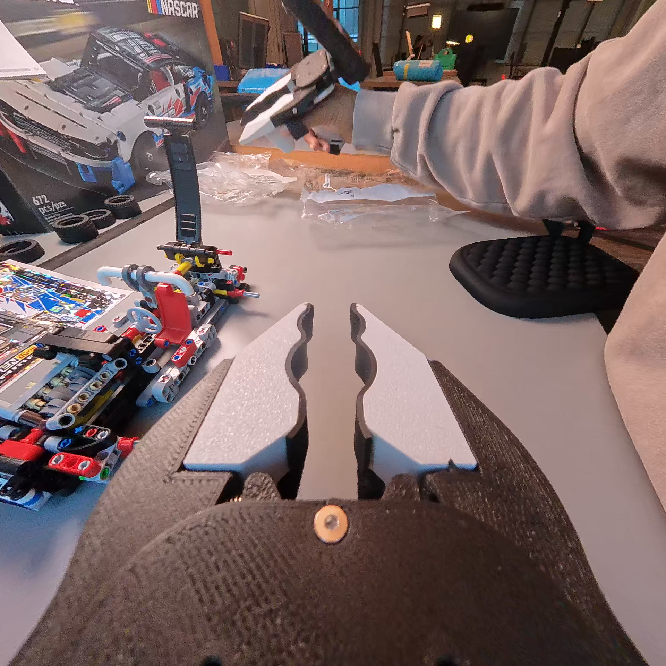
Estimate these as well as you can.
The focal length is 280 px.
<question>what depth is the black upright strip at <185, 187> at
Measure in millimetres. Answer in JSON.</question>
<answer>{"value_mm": 244}</answer>
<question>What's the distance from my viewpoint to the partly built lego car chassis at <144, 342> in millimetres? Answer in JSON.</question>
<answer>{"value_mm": 206}</answer>
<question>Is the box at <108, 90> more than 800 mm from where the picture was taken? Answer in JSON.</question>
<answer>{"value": false}</answer>
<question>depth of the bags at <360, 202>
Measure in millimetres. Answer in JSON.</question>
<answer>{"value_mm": 432}</answer>
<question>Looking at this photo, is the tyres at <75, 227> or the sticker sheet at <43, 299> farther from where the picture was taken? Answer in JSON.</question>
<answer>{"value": "tyres"}</answer>
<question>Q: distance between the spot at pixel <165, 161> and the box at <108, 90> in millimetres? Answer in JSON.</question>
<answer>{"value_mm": 109}</answer>
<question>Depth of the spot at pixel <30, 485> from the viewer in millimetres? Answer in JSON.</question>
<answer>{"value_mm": 143}</answer>
